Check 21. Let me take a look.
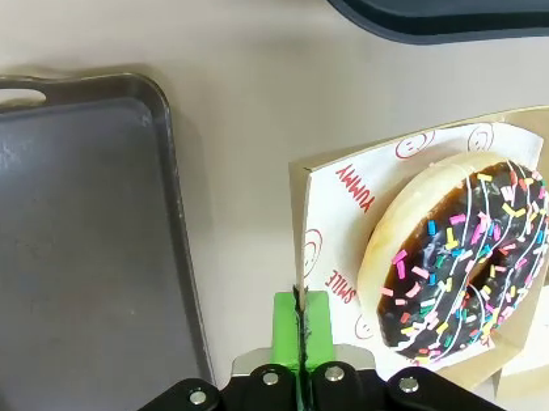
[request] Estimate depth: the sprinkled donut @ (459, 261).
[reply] 154 mm.
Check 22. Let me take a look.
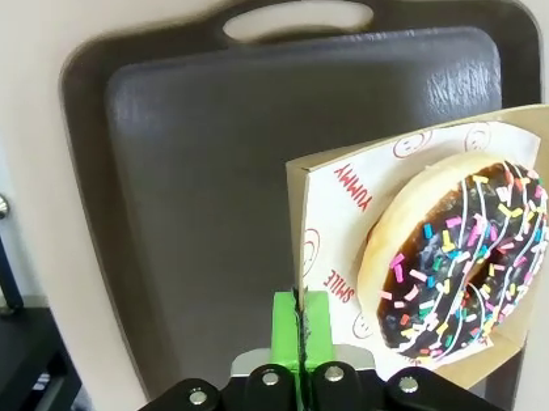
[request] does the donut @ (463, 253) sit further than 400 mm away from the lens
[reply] No.
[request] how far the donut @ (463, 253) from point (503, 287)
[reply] 33 mm.
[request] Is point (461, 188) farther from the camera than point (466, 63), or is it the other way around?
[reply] Point (466, 63).
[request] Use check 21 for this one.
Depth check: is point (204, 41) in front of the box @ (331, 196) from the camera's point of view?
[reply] No.
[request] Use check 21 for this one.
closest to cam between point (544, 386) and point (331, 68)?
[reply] Point (331, 68).
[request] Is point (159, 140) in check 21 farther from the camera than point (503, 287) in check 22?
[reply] Yes.
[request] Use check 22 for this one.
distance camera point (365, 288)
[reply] 159 mm.
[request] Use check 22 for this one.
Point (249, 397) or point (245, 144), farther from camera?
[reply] Point (245, 144).
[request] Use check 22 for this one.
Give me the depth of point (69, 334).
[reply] 354 mm.
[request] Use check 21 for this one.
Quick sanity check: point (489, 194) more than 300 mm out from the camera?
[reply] No.
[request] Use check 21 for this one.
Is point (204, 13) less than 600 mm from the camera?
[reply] Yes.
